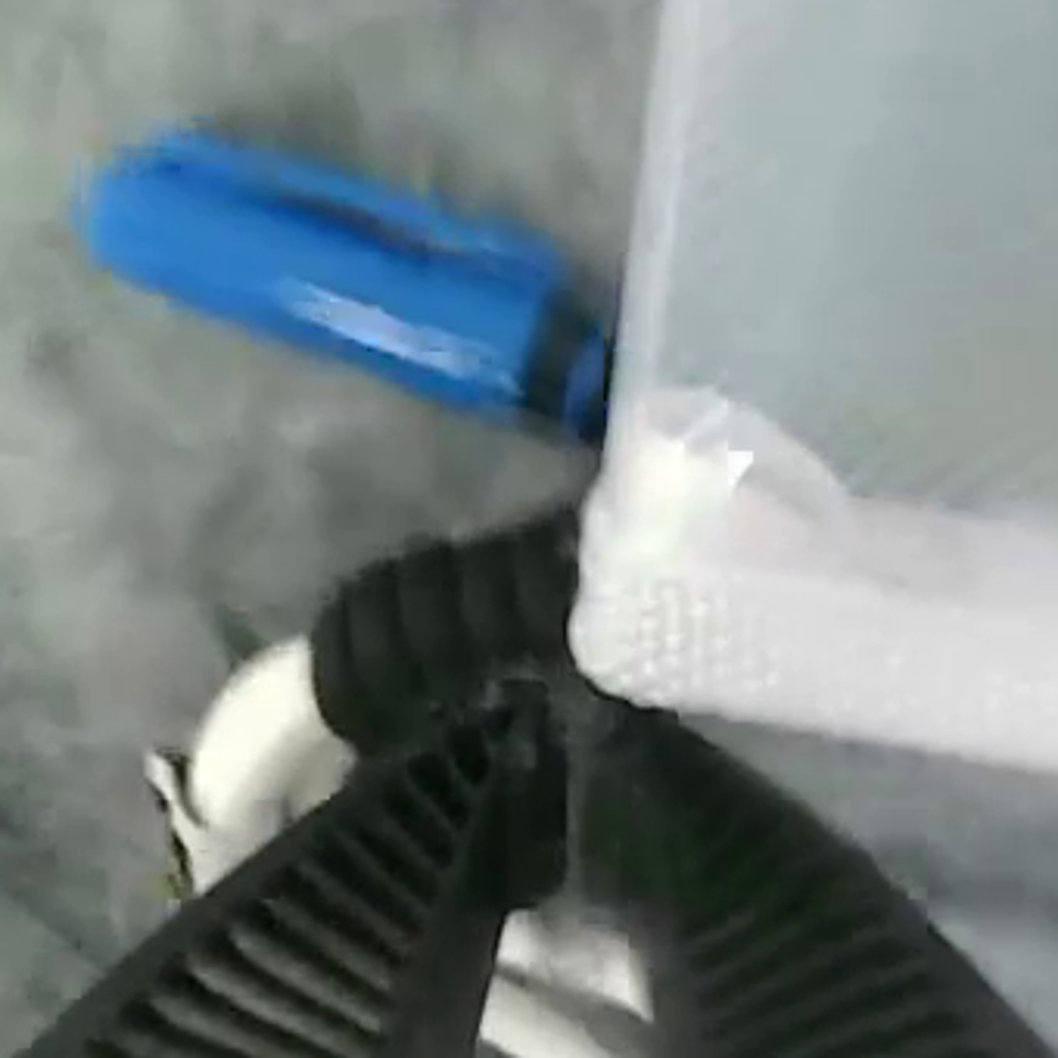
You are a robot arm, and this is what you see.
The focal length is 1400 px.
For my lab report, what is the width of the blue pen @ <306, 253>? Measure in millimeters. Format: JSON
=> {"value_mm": 16}
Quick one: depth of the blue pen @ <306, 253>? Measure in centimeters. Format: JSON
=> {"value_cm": 12.2}
